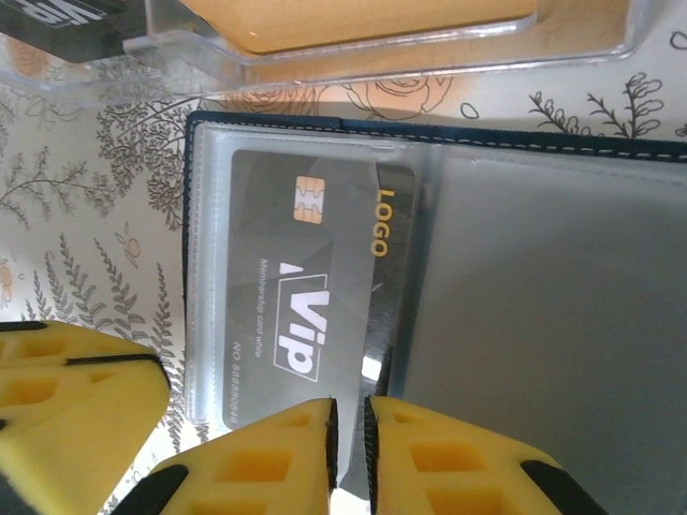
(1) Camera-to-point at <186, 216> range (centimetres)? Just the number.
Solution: 13.5
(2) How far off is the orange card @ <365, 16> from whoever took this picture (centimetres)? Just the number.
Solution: 8.3
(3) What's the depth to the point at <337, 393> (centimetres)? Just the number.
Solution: 10.8
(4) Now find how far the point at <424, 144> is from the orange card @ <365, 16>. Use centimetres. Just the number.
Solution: 2.9
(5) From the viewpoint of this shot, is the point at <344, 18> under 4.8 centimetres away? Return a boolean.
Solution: false
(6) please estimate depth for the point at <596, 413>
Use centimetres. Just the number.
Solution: 8.7
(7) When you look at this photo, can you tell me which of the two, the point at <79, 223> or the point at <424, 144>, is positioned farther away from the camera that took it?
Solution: point at <79, 223>
